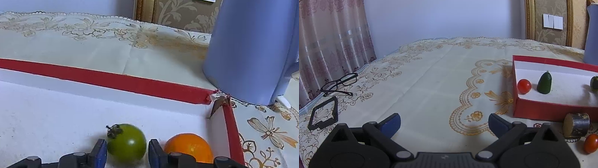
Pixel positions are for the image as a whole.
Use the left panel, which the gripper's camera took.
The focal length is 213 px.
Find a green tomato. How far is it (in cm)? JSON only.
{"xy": [127, 142], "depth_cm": 14.2}
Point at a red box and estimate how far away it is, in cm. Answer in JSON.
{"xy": [98, 78], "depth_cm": 23.8}
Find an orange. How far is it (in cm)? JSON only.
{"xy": [189, 147], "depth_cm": 15.4}
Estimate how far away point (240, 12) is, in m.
0.24
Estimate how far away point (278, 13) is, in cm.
20.4
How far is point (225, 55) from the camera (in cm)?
27.8
